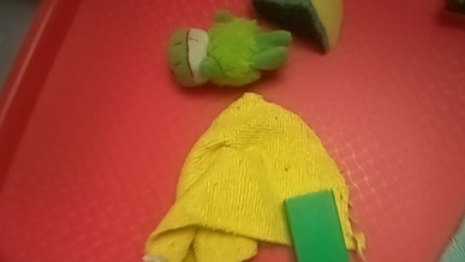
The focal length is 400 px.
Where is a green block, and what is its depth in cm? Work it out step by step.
Pixel: (319, 244)
Endpoints: (295, 252), (344, 240)
Apparent size = sqrt((344 - 295)**2 + (252 - 240)**2) = 50 px
Real size ~ 2.9 cm
Depth = focal length * real size / apparent size = 400 * 2.9 / 50 = 23.2 cm
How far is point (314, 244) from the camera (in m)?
0.23
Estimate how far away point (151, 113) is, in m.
0.26
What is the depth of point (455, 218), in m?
0.24
